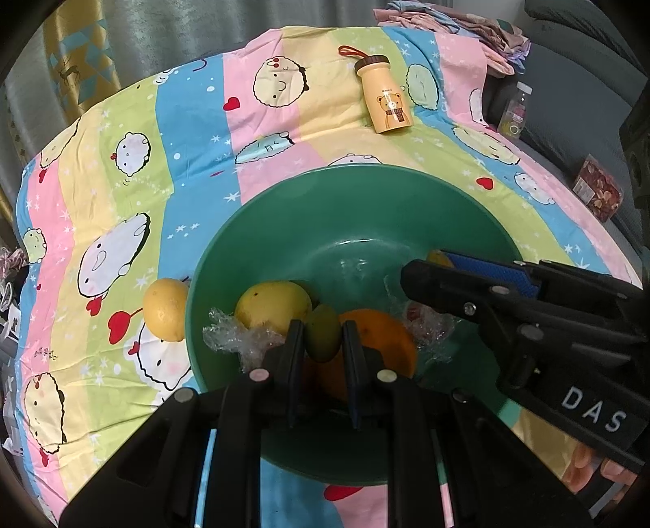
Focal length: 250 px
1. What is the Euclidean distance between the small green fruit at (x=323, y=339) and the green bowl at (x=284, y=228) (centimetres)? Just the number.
11.2
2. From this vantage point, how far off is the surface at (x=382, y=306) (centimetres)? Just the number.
19.5
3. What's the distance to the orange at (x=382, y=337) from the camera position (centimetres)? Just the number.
13.4
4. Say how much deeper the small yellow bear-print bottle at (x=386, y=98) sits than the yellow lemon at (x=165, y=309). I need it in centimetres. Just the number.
15.7
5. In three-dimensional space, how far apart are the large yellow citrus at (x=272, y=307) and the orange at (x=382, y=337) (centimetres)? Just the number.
6.9
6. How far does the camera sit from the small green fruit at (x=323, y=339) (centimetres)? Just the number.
11.1
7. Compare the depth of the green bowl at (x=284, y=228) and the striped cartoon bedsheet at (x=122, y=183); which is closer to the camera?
green bowl
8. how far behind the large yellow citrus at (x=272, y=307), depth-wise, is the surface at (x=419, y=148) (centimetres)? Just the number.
18.8
